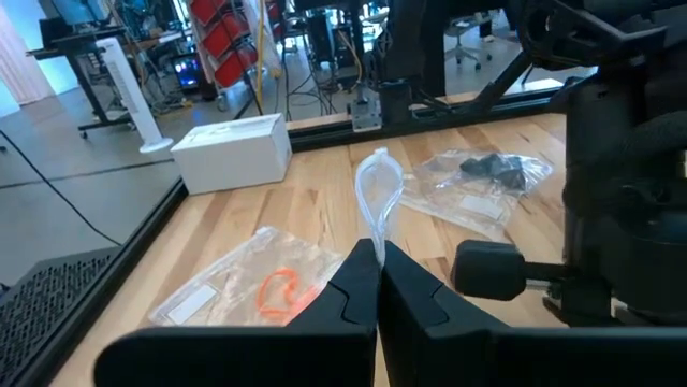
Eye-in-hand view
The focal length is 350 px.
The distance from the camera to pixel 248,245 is 412 millimeters.
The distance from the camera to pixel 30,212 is 2399 millimeters.
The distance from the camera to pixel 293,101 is 3372 millimeters.
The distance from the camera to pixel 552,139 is 513 millimeters.
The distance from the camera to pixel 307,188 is 510 millimeters.
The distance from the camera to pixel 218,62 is 3487 millimeters.
